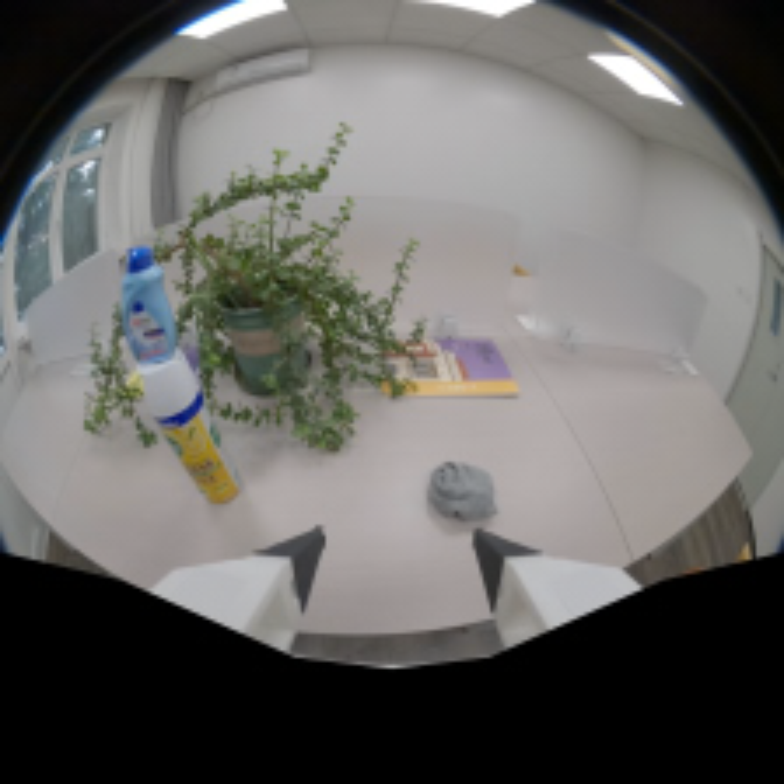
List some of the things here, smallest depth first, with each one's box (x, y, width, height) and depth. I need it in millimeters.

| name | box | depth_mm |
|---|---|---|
| blue bottle | [122, 245, 56, 119] | 196 |
| yellow spray can | [136, 350, 106, 154] | 233 |
| gray cloth | [427, 462, 70, 60] | 336 |
| green potted plant | [154, 126, 270, 326] | 390 |
| purple and yellow book | [392, 340, 126, 56] | 600 |

